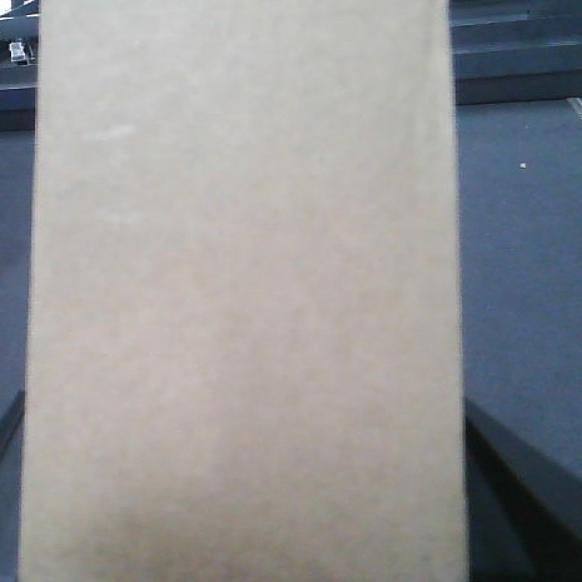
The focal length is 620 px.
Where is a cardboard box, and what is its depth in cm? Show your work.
Pixel: (244, 296)
Edges: (31, 281), (459, 281)
Apparent span = 459 - 31 = 428 px
Actual span ≈ 5.5 cm
Distance from the camera = focal length * actual span / apparent span = 620 * 5.5 / 428 = 8.0 cm
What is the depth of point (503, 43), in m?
1.012
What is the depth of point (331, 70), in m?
0.081
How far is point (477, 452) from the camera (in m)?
0.094
